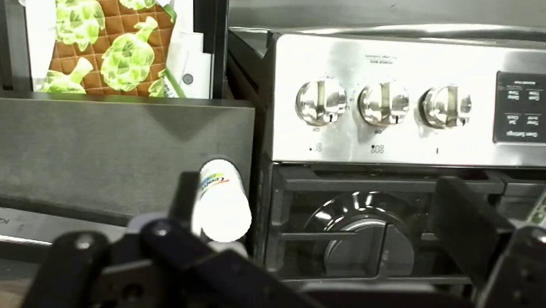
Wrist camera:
**From the camera's point of view, is the spot at pixel column 369, row 141 more than 70 centimetres away? Return a boolean.**
false

**Can you tell how far the spot at pixel column 293, row 209 is from the camera?**
48 centimetres

**Of the two, the spot at pixel column 448, row 192 and the spot at pixel column 201, row 162, which is closest to the camera?**
the spot at pixel column 448, row 192

**Based on this photo, what's the distance between the spot at pixel column 201, row 162 and the spot at pixel column 323, row 104?**
17 centimetres

**What distance is there between the spot at pixel column 369, row 141 and the spot at pixel column 530, row 171?**
20 centimetres

**Can you tell me whether the spot at pixel column 323, row 104 or the spot at pixel column 530, row 171 is closer to the camera?**
the spot at pixel column 323, row 104

